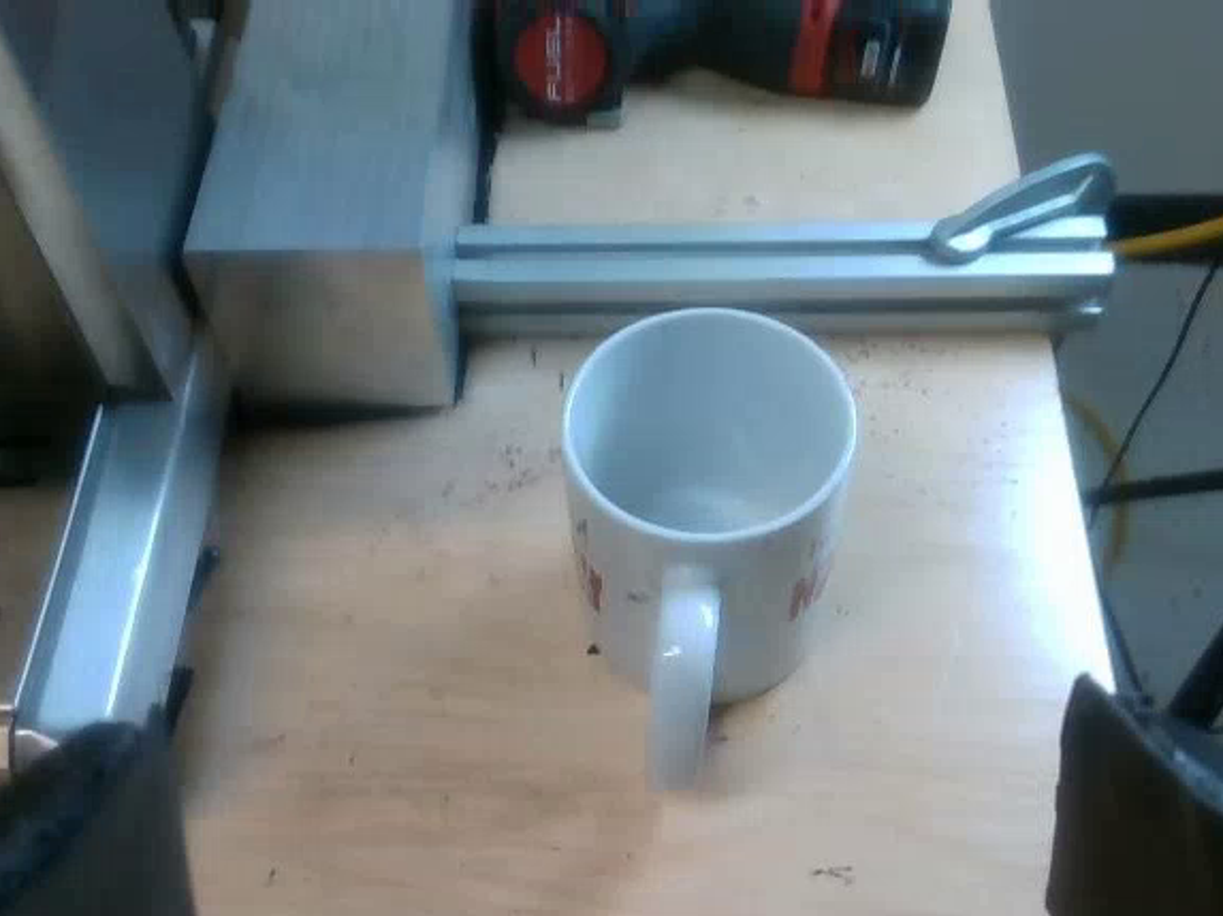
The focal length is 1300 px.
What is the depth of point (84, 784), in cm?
9.1
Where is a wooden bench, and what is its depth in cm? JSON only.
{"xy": [404, 812], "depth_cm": 39.7}
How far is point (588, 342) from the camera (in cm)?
50.0
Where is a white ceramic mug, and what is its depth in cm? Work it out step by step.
Position in the image: (713, 425)
Edge pixels: (692, 311), (745, 700)
Size in the image = sqrt((745 - 692)**2 + (700 - 311)**2) = 393 px
True size ~ 12.2 cm
Depth = focal length * true size / size in the image = 1300 * 12.2 / 393 = 40.4 cm
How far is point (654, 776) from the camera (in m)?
0.36
